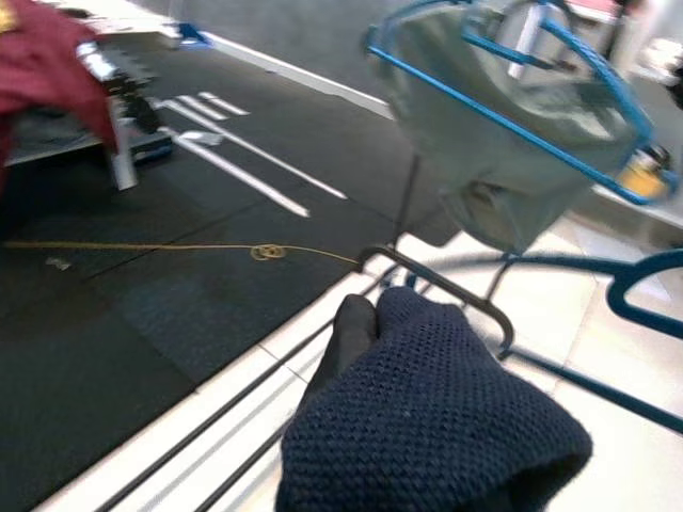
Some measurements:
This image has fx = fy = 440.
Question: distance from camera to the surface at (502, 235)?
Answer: 605 mm

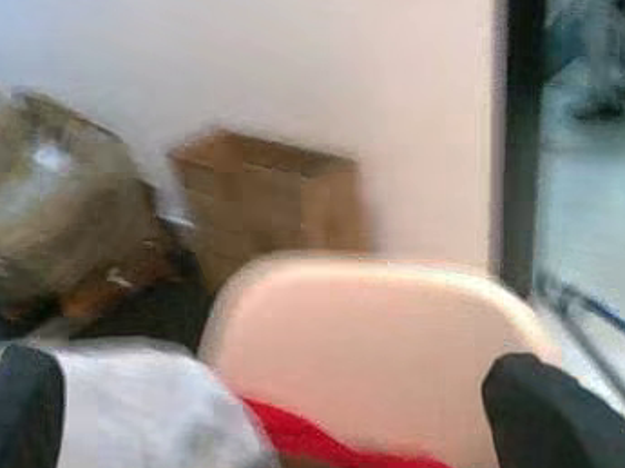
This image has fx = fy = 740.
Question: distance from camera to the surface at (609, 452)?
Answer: 79 mm

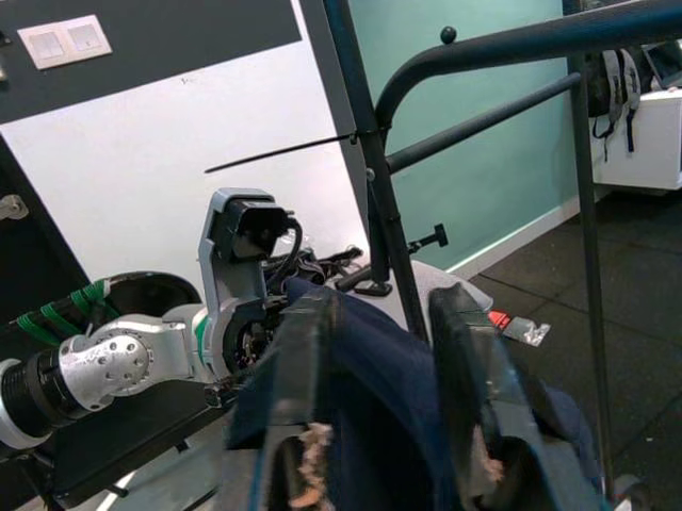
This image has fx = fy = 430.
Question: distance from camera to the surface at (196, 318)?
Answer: 313 mm

